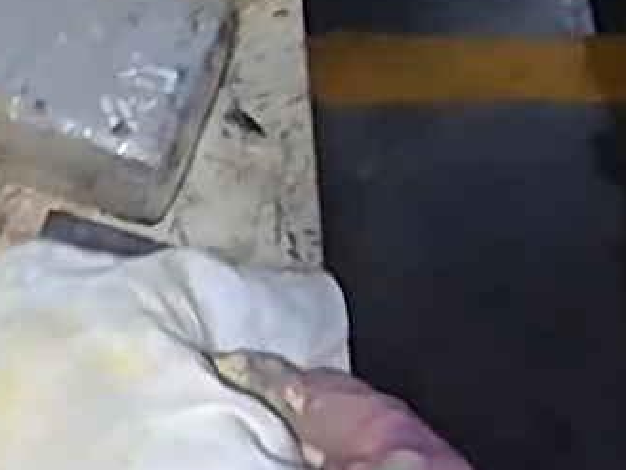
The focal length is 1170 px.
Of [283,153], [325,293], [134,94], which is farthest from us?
[283,153]

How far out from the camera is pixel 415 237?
6.120ft

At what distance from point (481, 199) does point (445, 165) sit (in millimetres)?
69

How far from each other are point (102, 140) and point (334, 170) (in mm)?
1329

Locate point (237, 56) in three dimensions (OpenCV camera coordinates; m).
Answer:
(-0.039, -0.091, 0.617)

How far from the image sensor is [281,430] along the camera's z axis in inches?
13.84

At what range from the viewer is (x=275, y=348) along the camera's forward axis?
39.2 cm

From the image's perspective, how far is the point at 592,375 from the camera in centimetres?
180.3

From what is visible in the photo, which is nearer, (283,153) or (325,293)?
(325,293)

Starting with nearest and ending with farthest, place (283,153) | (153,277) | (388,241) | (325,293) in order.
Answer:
(153,277), (325,293), (283,153), (388,241)

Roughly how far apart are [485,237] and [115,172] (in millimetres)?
1293

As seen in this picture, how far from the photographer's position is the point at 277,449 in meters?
0.351

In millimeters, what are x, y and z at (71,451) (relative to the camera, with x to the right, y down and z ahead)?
(-69, 63, 333)

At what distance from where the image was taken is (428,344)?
1923 mm

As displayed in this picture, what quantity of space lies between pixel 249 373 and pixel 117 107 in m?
0.188

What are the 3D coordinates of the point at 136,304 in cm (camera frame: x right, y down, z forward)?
(-5.3, 2.1, 35.7)

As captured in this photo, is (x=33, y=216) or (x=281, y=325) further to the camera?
(x=33, y=216)

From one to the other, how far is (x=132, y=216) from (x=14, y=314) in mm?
198

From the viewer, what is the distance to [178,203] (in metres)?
0.572

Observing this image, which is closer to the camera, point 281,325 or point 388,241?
point 281,325

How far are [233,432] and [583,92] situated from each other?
1.529 meters

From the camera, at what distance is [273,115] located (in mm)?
603

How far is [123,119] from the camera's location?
511mm
